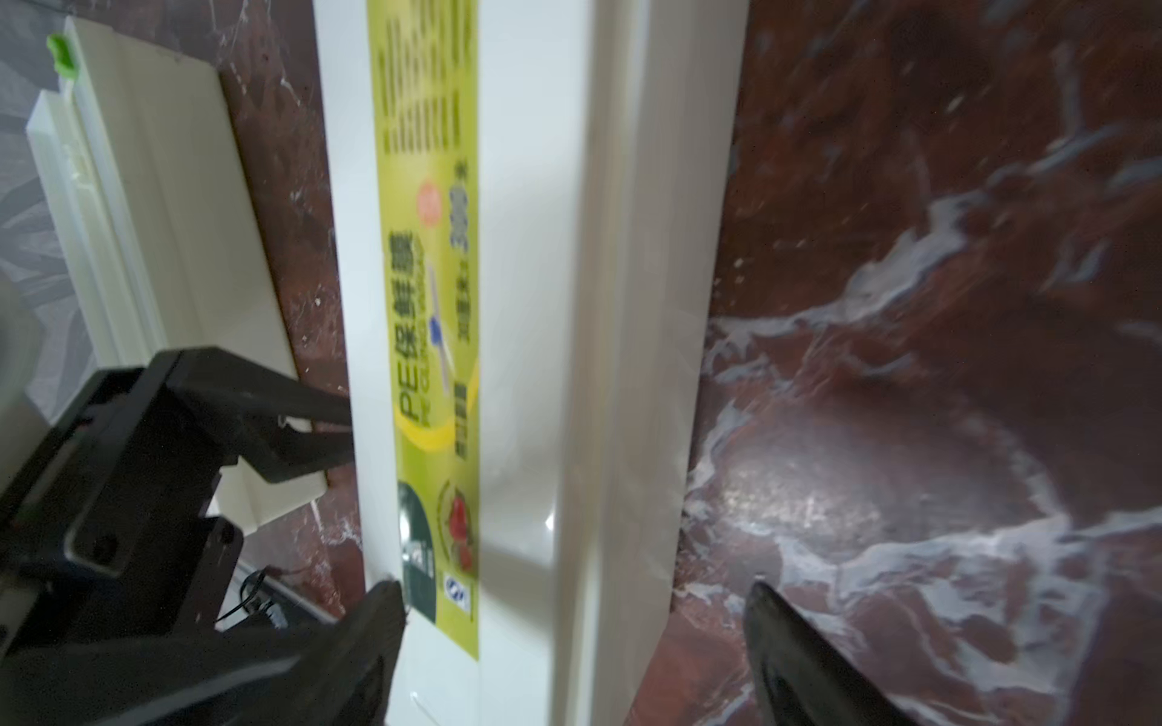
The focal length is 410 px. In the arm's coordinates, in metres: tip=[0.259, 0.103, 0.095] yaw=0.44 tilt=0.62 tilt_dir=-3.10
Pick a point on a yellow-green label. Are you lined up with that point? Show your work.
Yellow-green label: pixel (434, 315)
Going straight down, the gripper lands at: (569, 598)
Error right in the image ≈ -0.030 m
Error up in the image ≈ 0.061 m
Image right, in the arm's axes = (cos(yaw), sin(yaw)) = (cos(0.44), sin(0.44)) = (0.905, 0.426)
Image up, in the arm's axes = (-sin(yaw), cos(yaw)) = (-0.426, 0.905)
Move = error right * image right + error up * image up = -0.030 * (0.905, 0.426) + 0.061 * (-0.426, 0.905) = (-0.053, 0.042) m
New position = tip + move = (0.259, 0.103) + (-0.053, 0.042) = (0.206, 0.145) m
Distance to move = sqrt((-0.053)^2 + 0.042^2) = 0.068 m
Lined up (within 0.02 m)? 0.068 >= 0.02, so no
